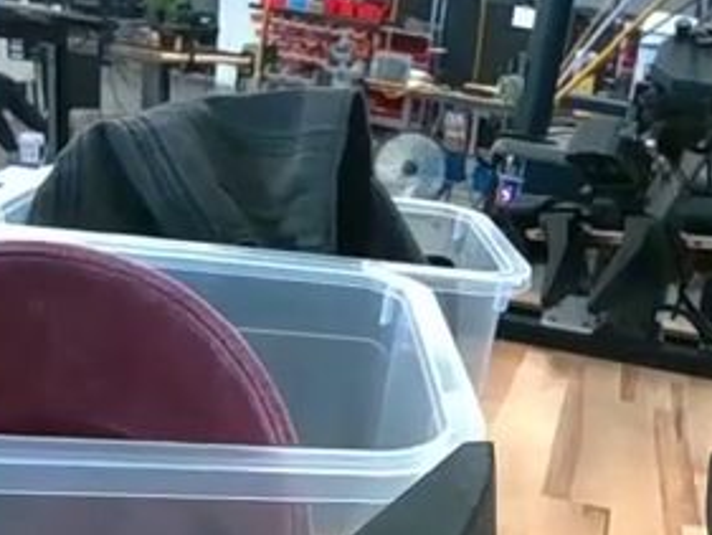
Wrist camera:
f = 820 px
Input: Compare the surface at (634, 295) with the surface at (323, 135): which one is closer to the camera?
Output: I'd say the surface at (323, 135).
Input: Quick sanity check: the surface at (138, 460) more than 0.4 meters out from the camera?
Output: no
Input: What's the distance from my viewpoint to the surface at (548, 406)?
Output: It's roughly 0.589 meters from the lens.
